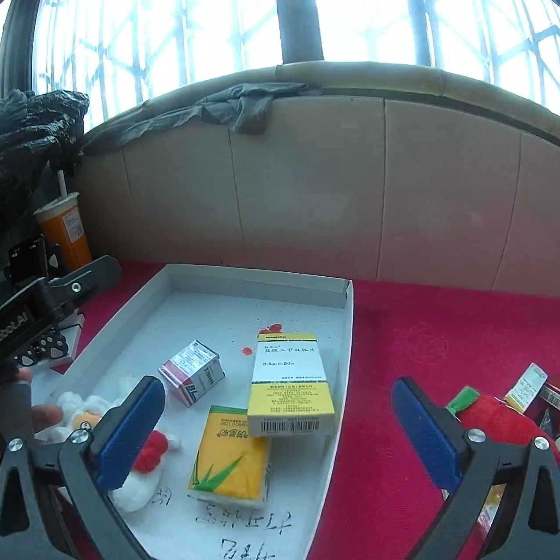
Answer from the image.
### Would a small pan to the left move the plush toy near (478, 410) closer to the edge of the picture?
Yes

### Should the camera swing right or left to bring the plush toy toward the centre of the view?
Right

